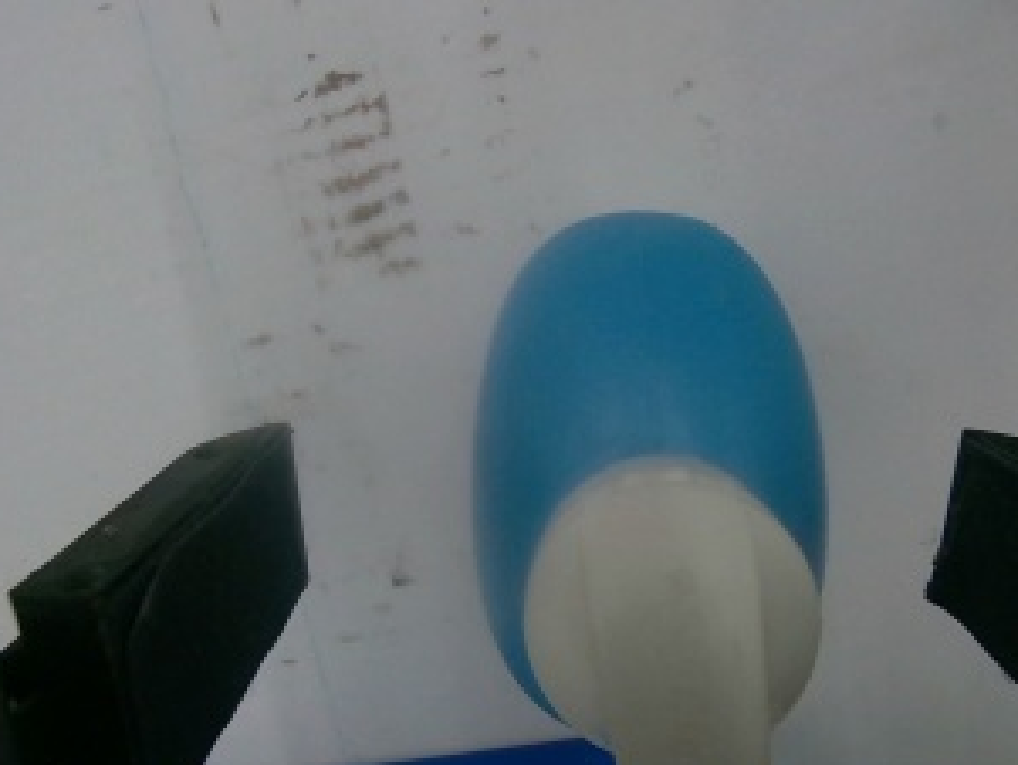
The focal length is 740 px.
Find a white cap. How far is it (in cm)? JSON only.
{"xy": [671, 600], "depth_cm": 7.2}
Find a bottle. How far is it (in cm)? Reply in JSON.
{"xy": [651, 512], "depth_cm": 7.7}
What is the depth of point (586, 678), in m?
0.076
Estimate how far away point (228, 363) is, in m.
0.269
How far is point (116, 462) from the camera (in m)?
0.277
